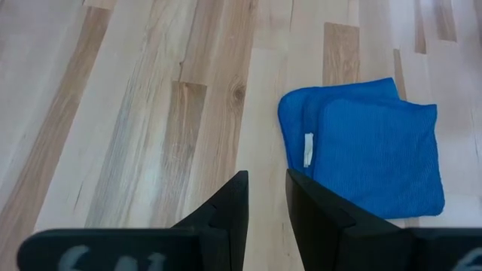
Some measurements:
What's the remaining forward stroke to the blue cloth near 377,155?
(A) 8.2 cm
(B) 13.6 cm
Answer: B
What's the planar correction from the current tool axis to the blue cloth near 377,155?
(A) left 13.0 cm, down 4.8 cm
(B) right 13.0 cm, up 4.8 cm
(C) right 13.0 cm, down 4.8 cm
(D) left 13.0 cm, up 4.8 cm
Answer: C
